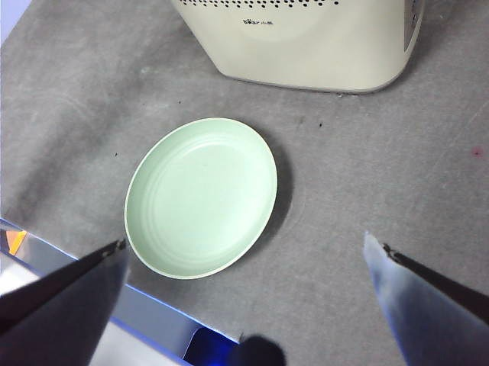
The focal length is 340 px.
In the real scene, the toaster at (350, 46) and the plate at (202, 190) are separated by 8.9 inches, point to point.
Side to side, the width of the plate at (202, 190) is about 7.7 inches.
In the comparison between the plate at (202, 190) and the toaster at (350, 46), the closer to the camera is the toaster.
